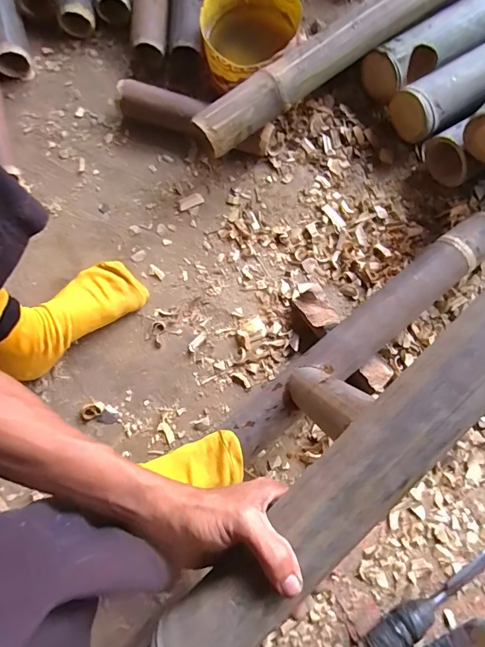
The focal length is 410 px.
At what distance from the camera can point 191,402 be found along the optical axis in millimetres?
578

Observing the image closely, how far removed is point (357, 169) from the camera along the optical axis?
0.62m

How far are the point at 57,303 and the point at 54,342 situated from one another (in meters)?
0.05

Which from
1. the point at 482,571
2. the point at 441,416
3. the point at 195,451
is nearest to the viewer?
the point at 441,416

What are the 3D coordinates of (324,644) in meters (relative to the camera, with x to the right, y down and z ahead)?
(0.100, 0.392, 0.525)

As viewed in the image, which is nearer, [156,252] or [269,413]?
[269,413]

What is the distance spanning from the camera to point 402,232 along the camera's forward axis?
0.59m

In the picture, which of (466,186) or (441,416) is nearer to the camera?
(441,416)

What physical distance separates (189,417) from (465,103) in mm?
583

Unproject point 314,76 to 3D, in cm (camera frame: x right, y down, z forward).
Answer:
(9.9, -33.7, 54.4)

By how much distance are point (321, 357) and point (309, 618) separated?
1.062 ft

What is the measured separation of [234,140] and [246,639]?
52.5 centimetres

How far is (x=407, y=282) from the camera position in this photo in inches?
20.21

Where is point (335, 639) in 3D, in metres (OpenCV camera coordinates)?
(0.115, 0.386, 0.525)

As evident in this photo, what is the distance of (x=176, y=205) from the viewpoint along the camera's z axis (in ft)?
2.04

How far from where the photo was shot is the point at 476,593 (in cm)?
52.7

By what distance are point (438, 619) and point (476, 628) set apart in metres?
0.04

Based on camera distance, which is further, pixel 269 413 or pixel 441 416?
pixel 269 413

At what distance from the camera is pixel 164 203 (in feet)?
2.05

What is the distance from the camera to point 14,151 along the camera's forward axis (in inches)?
25.20

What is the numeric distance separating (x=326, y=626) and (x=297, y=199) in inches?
22.49

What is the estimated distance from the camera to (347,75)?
2.048 feet

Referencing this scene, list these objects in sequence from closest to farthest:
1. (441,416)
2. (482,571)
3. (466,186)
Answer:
(441,416)
(482,571)
(466,186)
